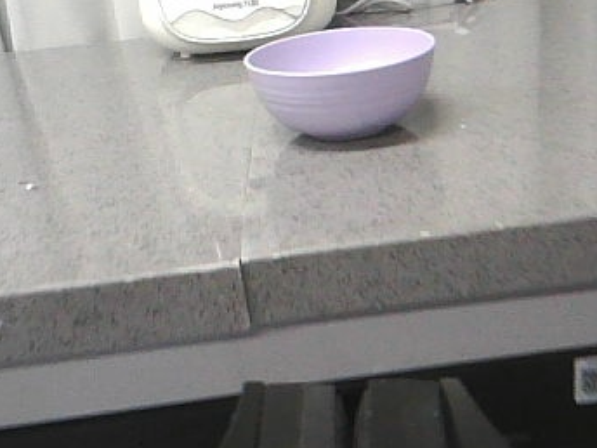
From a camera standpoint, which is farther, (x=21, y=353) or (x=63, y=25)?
(x=63, y=25)

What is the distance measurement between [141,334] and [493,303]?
0.19 metres

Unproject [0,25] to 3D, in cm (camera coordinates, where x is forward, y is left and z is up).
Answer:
(105.4, 35.3, 23.8)

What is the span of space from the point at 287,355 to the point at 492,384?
12.1cm

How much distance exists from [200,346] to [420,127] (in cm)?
23.5

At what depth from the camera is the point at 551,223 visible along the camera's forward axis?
0.44m

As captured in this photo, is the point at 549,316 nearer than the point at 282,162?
Yes

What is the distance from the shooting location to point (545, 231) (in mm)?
442

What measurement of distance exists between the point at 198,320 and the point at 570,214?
203mm

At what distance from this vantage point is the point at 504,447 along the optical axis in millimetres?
96

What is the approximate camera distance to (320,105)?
55.6 cm

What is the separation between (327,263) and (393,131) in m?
0.19

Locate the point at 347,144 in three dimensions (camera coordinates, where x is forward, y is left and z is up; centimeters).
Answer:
(58.7, -3.4, 5.4)

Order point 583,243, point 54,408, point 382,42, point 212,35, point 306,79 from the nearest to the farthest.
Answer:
point 583,243 → point 54,408 → point 306,79 → point 382,42 → point 212,35

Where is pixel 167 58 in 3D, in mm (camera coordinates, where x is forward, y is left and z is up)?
(914, 137, 175)

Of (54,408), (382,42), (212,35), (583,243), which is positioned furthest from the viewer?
(212,35)

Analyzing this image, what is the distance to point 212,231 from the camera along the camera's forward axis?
0.48 m

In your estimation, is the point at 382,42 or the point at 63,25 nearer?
the point at 382,42

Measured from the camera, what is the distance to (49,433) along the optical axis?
500 millimetres

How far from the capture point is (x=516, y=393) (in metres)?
0.50

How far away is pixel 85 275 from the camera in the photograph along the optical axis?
453 mm

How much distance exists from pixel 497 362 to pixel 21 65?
68.1 centimetres

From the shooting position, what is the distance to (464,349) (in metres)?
0.48
